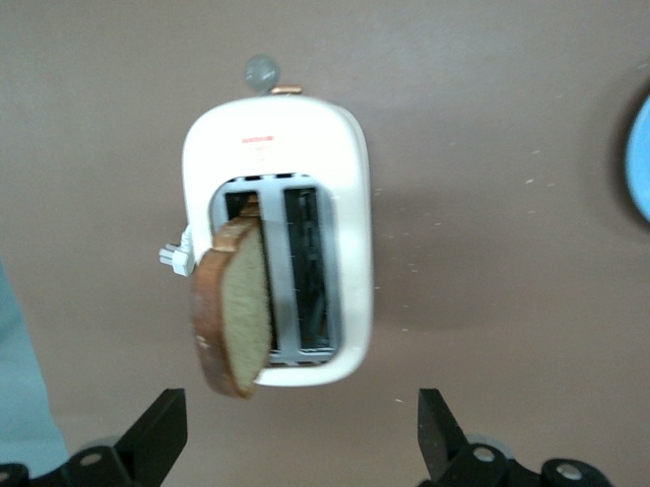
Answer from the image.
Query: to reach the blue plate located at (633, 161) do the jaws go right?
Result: yes
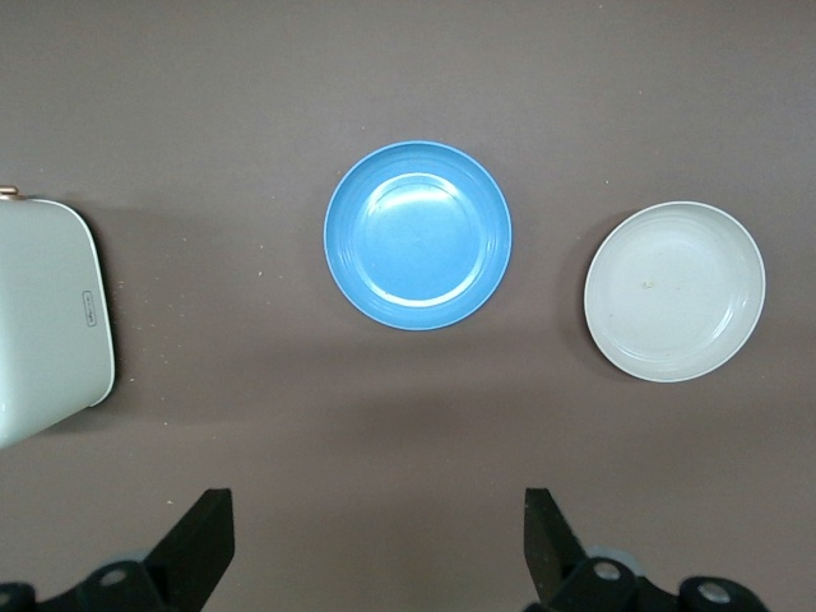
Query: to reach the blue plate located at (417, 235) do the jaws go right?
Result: yes
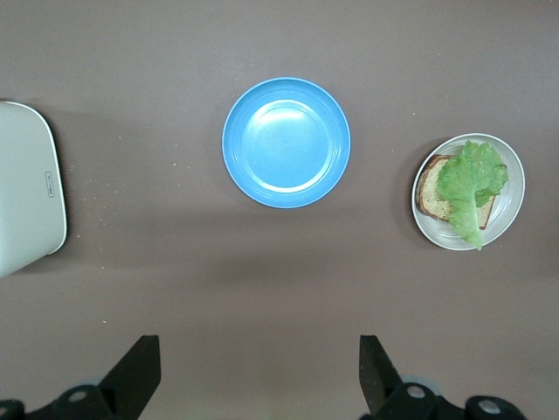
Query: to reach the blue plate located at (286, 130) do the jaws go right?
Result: yes
